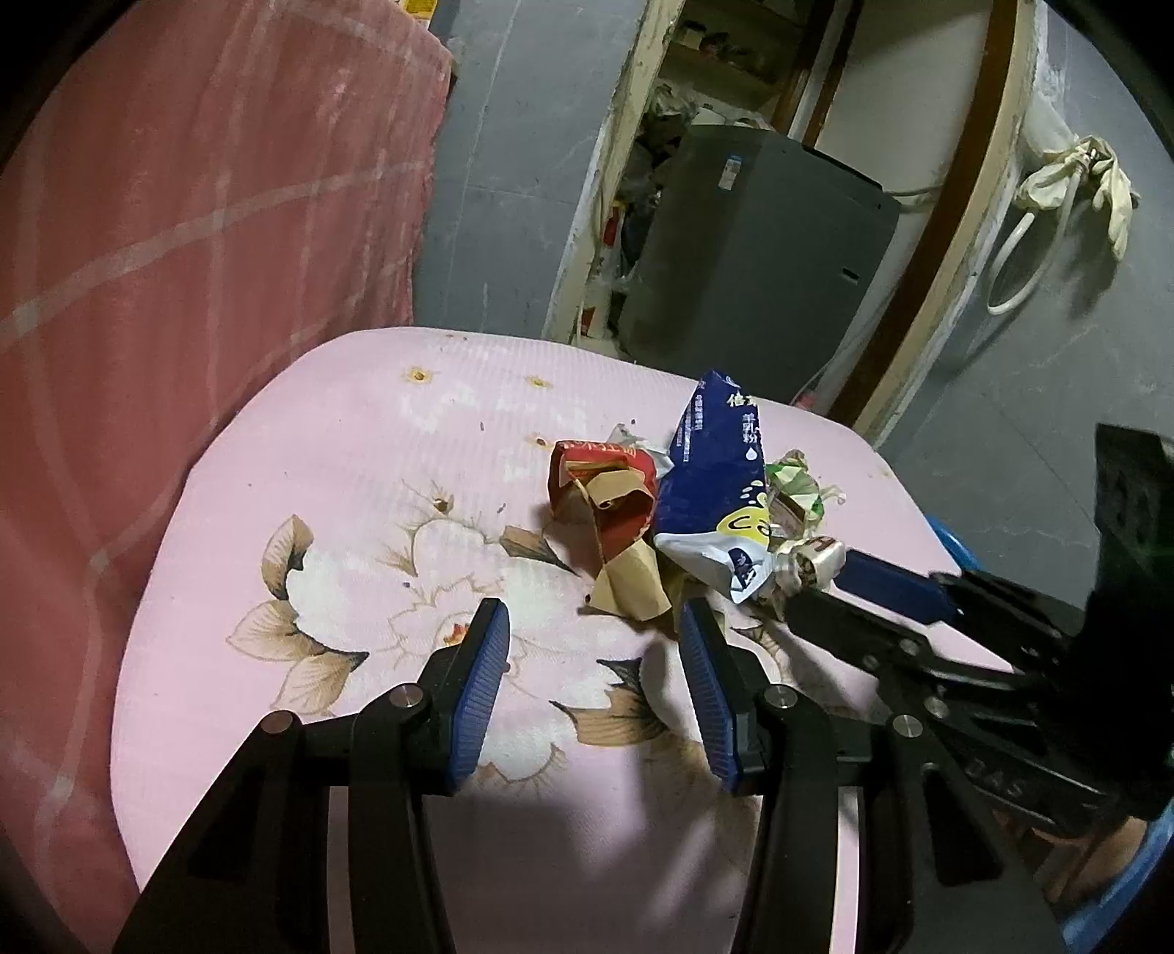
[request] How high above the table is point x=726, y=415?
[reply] 39 mm
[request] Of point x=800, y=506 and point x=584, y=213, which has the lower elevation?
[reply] point x=800, y=506
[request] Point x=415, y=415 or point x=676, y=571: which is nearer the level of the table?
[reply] point x=415, y=415
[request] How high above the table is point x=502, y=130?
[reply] 154 mm
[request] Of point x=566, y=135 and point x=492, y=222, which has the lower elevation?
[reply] point x=492, y=222
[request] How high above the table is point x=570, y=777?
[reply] 0 mm
